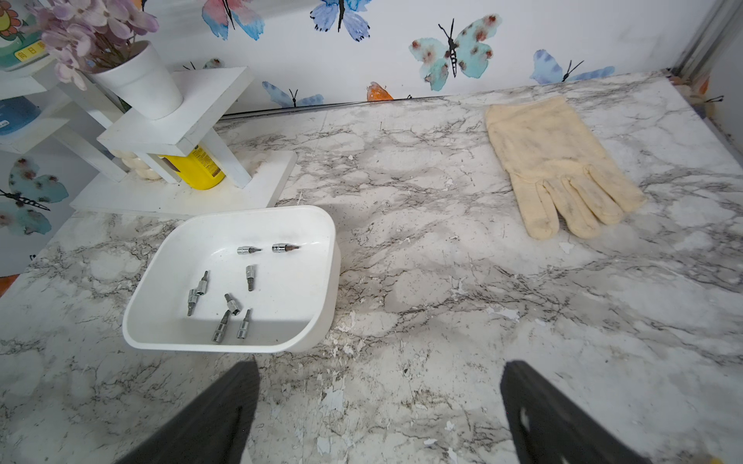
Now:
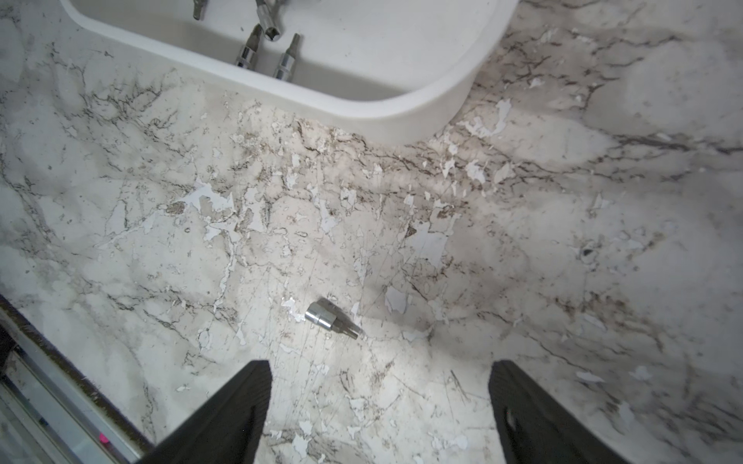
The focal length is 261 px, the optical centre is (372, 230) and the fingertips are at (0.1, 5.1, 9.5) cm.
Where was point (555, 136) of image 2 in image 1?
[376, 320]
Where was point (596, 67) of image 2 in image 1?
[382, 287]
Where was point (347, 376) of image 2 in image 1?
out of view
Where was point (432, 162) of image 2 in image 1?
[327, 351]
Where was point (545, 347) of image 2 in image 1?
[405, 434]
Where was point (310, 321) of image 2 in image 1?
out of view
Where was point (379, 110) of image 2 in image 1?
[292, 341]
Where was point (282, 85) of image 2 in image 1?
[245, 348]
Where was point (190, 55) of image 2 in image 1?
[188, 345]
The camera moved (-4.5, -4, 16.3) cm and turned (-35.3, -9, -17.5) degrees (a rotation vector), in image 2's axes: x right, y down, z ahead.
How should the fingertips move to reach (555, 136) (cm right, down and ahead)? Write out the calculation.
Same point in image 1: (376, 320)
Lens distortion: small
Without the rotation = (376, 320) rotated by (35.3, 9, 17.5) degrees = (416, 160)
Disparity in x = 416 − 555 = -139 px
Pixels from centre = 416 − 372 = 44 px
Depth = (focal length × move right − pixels from centre × move ahead) / disparity = (261 × (-4.5) − 44 × 16.3) / (-139) = (-1174.5 − 717.2) / (-139) = -1891.7 / (-139) = 13.6 cm
Right of the camera ≈ 9.5 cm
Down from the camera ≈ -4.6 cm
Offset = (right, down, depth) − fingertips = (9.5, -4.6, 13.6) − (0.1, 5.1, 9.5) = (9.4, -9.7, 4.1) cm
Between the fingers? no
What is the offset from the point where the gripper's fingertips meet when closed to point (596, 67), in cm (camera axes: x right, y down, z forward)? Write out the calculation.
Same point in image 1: (382, 287)
Lens distortion: small
Without the rotation = (382, 287) rotated by (35.3, 9, 17.5) degrees = (433, 129)
Disparity in x = 433 − 596 = -163 px
Pixels from centre = 433 − 372 = 61 px
Depth = (focal length × move right − pixels from centre × move ahead) / disparity = (261 × (-4.5) − 61 × 16.3) / (-163) = (-1174.5 − 994.3) / (-163) = -2168.8 / (-163) = 13.3 cm
Right of the camera ≈ 11.4 cm
Down from the camera ≈ -7.8 cm
Offset = (right, down, depth) − fingertips = (11.4, -7.8, 13.3) − (0.1, 5.1, 9.5) = (11.3, -12.9, 3.8) cm
Between the fingers? no
